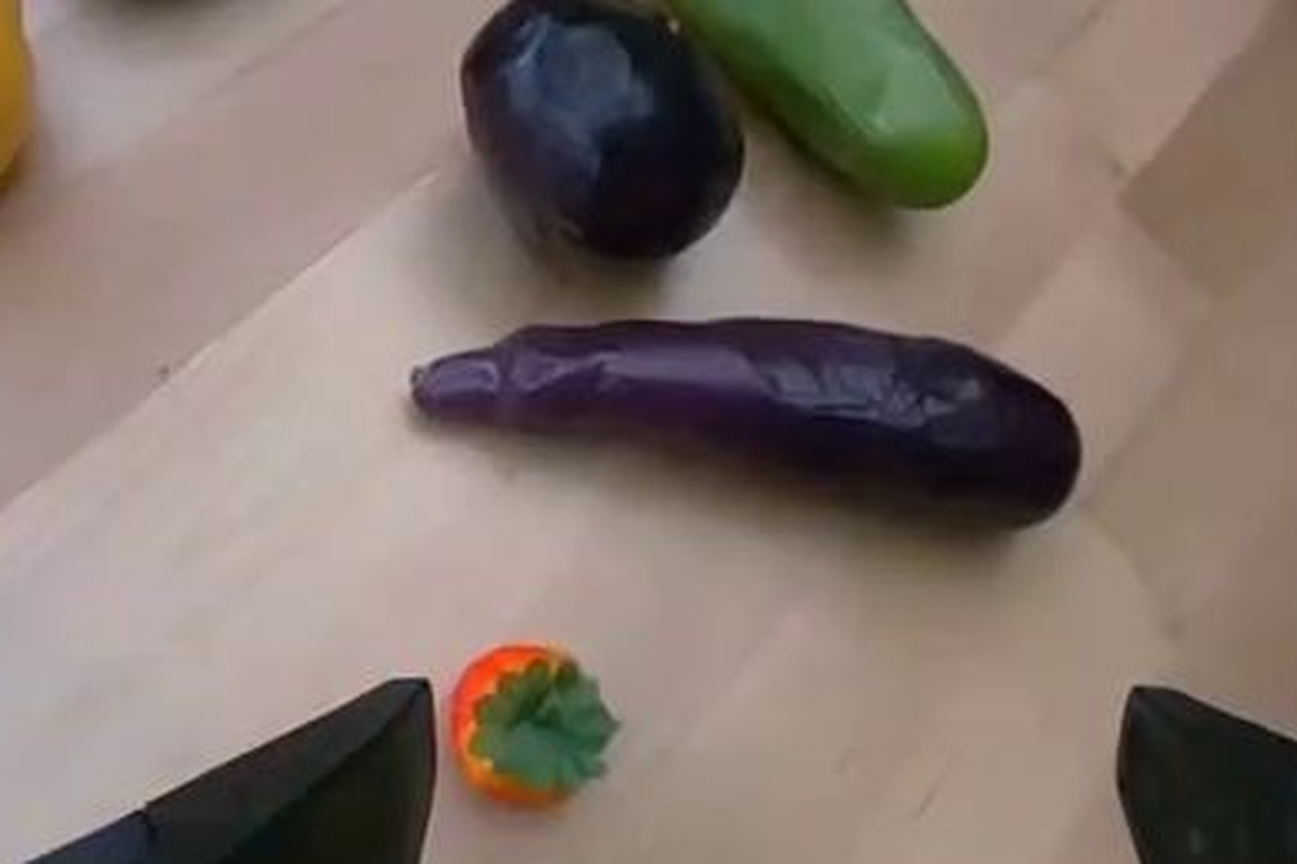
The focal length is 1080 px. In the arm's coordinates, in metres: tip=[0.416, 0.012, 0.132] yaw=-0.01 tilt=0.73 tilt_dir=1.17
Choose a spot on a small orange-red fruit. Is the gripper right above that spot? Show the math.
Small orange-red fruit: at (531, 722)
Spot straight below the gripper: (502, 835)
Gap right in the image ≈ 0.000 m
Gap up in the image ≈ 0.021 m
Image right, in the arm's axes = (cos(yaw), sin(yaw)) = (cos(-0.01), sin(-0.01)) = (1.000, -0.010)
Image up, in the arm's axes = (-sin(yaw), cos(yaw)) = (0.010, 1.000)
Move = gap right × image right + gap up × image up = 0.000 × (1.000, -0.010) + 0.021 × (0.010, 1.000) = (0.000, 0.021) m
Goal = tip + move = (0.416, 0.012) + (0.000, 0.021) = (0.416, 0.033) m
Distance to move = √(0.000² + 0.021²) = 0.021 m
Lined up (within 0.02 m)? 0.021 ≥ 0.02, so no
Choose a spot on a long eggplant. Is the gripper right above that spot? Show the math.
Long eggplant: at (751, 411)
Spot straight below the gripper: (502, 835)
Gap right in the image ≈ 0.047 m
Gap up in the image ≈ 0.093 m
Image right, in the arm's axes = (cos(yaw), sin(yaw)) = (cos(-0.01), sin(-0.01)) = (1.000, -0.010)
Image up, in the arm's axes = (-sin(yaw), cos(yaw)) = (0.010, 1.000)
Move = gap right × image right + gap up × image up = 0.047 × (1.000, -0.010) + 0.093 × (0.010, 1.000) = (0.048, 0.093) m
Goal = tip + move = (0.416, 0.012) + (0.048, 0.093) = (0.464, 0.105) m
Distance to move = √(0.048² + 0.093²) = 0.105 m
Lined up (within 0.02 m)? 0.105 ≥ 0.02, so no
